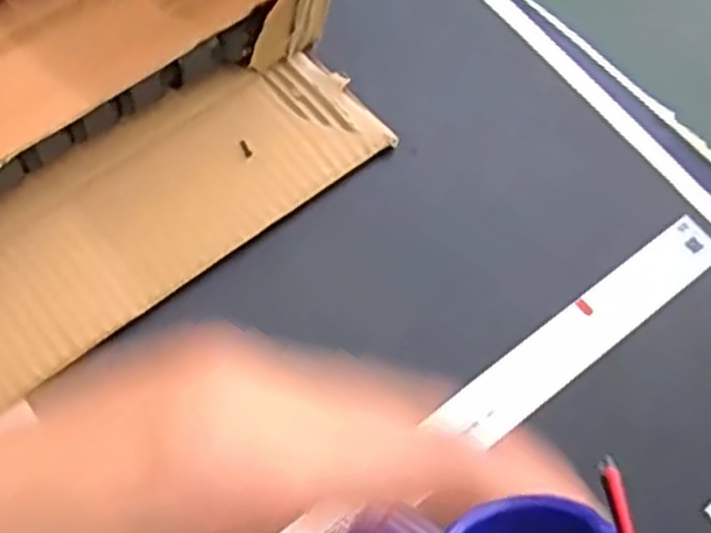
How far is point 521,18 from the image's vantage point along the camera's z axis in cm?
43.1

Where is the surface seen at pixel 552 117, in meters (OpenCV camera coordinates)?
(0.090, -0.070, 0.409)

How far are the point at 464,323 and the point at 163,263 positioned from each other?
0.130 metres

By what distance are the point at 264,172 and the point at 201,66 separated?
56 millimetres

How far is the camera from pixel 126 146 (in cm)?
35.7

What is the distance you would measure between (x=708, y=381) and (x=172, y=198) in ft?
0.782

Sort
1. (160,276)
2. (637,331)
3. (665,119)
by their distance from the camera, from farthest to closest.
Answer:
1. (665,119)
2. (637,331)
3. (160,276)

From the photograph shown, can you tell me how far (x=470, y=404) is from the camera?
34.7cm

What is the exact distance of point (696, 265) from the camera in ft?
1.289

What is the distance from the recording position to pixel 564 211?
0.394 m

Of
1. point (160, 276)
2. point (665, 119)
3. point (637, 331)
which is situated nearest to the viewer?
point (160, 276)

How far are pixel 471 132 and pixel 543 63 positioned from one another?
5.4 cm

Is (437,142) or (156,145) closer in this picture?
(156,145)

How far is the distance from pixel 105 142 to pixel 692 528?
0.286m

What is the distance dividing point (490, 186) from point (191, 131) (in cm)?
13.8

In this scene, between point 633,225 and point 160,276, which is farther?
point 633,225

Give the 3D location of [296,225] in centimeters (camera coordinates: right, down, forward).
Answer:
(-2.6, -1.8, 36.4)

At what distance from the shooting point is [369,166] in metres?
0.385

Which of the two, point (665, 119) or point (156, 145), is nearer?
point (156, 145)

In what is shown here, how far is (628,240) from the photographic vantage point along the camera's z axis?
0.393 metres

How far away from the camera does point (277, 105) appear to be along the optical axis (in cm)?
38.1

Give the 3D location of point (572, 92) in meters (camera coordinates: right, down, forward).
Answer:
(0.102, -0.084, 0.418)

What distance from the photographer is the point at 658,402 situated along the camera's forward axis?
36.5 centimetres
